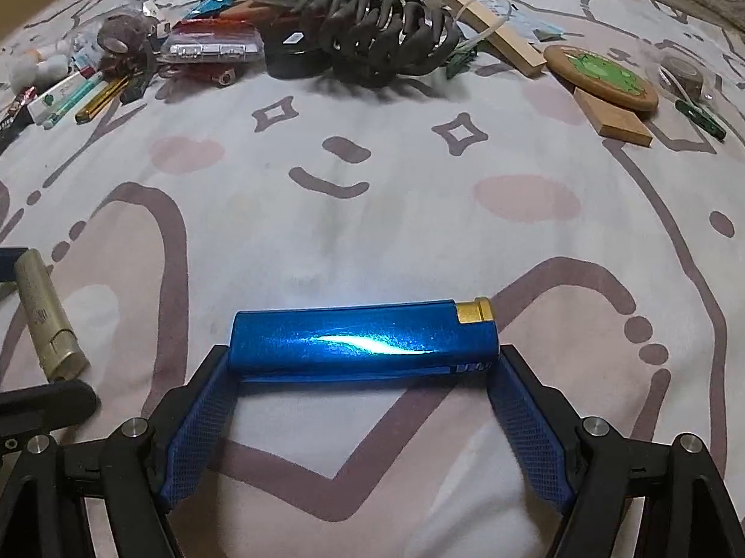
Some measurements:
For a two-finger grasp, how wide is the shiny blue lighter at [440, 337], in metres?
0.022 metres
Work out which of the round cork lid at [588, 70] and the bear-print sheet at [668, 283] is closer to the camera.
the bear-print sheet
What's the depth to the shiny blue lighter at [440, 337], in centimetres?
10.4 centimetres
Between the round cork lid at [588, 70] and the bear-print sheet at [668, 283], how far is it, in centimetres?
17.1 centimetres
